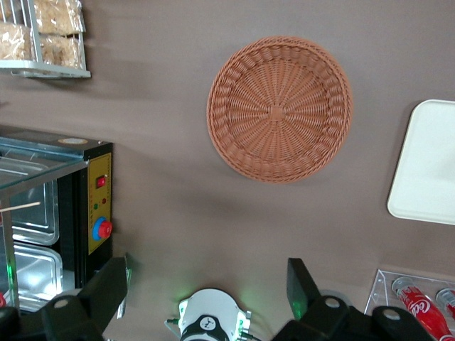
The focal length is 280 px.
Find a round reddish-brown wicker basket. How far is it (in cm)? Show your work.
Location: (280, 103)
Opposite edges: (275, 181), (283, 36)
Size in pixels = √((283 − 275)² + (181 − 36)²) = 145 px
Actual size ≈ 28.9 cm
Distance = focal length × actual size / size in pixels = 280 × 28.9 / 145 = 55.8 cm
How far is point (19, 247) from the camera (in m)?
0.652
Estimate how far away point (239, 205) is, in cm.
68.1
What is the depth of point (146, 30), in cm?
60.0
